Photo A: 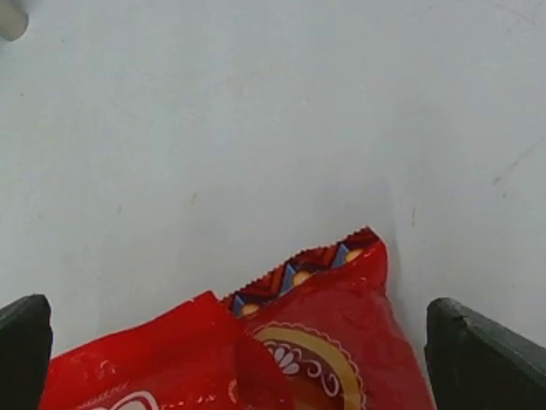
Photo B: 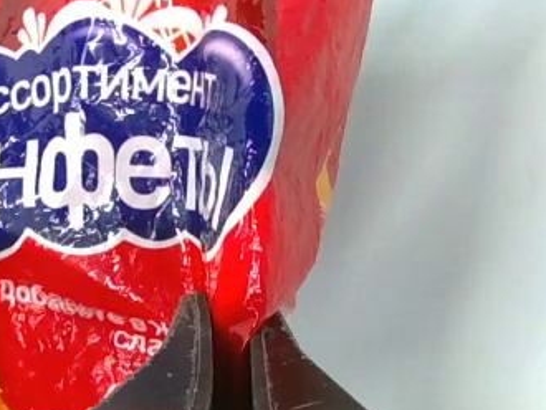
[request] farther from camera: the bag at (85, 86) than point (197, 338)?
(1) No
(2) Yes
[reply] 2
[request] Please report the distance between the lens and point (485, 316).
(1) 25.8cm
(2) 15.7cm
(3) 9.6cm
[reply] 1
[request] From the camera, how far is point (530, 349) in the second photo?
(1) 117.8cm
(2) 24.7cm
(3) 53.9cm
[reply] 2
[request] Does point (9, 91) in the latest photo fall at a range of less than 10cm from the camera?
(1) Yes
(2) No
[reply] 2
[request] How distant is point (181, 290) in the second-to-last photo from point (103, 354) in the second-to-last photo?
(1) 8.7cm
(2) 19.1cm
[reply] 1
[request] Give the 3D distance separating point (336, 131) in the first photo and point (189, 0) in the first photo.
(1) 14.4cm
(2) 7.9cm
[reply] 1
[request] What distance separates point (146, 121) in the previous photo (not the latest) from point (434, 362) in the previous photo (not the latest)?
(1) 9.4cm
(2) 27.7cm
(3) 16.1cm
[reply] 2
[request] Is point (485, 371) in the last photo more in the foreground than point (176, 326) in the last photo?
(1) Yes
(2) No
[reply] 2
